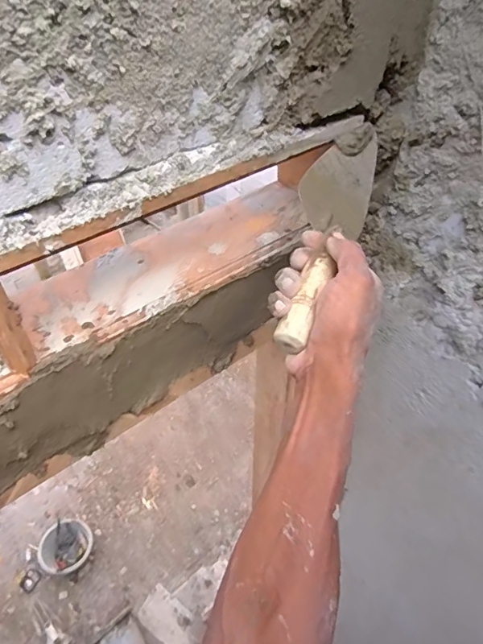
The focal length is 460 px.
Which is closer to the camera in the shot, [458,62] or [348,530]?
[458,62]

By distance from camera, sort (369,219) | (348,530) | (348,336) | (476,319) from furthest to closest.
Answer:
1. (348,530)
2. (369,219)
3. (476,319)
4. (348,336)

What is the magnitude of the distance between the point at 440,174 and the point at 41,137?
0.465m

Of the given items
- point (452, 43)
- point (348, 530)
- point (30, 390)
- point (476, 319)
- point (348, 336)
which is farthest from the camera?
point (348, 530)

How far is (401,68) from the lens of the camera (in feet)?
1.809

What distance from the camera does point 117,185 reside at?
0.418 meters

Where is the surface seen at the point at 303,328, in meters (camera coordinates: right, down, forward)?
(0.051, 0.005, 0.386)

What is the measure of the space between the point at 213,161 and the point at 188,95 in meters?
0.067

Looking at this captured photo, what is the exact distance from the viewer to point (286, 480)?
0.352 m

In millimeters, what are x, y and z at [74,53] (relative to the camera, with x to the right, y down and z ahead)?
(-119, -192, 332)

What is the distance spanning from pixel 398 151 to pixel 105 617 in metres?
2.708

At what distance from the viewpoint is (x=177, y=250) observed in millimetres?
583

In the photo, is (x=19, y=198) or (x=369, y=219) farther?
(x=369, y=219)

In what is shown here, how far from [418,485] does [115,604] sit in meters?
2.232

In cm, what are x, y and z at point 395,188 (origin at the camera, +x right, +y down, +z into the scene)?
(21.2, -18.3, 64.0)

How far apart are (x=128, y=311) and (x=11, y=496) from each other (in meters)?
0.250

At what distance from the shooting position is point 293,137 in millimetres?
509

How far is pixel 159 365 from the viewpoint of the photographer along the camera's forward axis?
0.565m

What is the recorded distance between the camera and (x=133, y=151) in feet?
1.336

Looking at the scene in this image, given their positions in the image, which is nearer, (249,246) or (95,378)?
(95,378)

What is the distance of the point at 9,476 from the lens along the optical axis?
50.4cm

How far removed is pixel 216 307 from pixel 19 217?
0.850ft

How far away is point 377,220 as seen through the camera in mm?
694
